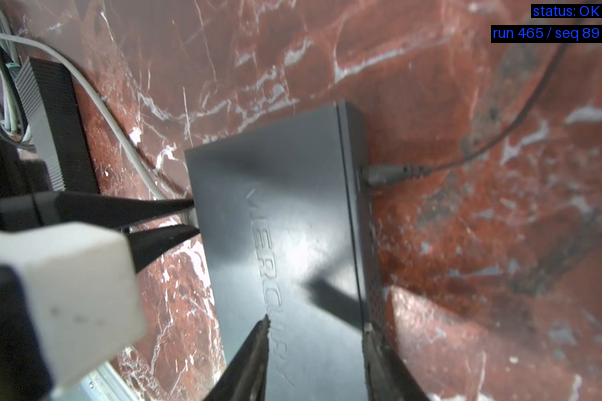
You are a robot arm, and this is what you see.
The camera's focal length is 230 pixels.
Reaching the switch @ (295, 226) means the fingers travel seven millimetres left, thirty-two millimetres up and twenty-six millimetres forward.
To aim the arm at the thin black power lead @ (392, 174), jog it thirty-four millimetres right and fifty-five millimetres up.
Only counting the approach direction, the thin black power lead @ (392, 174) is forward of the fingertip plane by twenty-six millimetres.
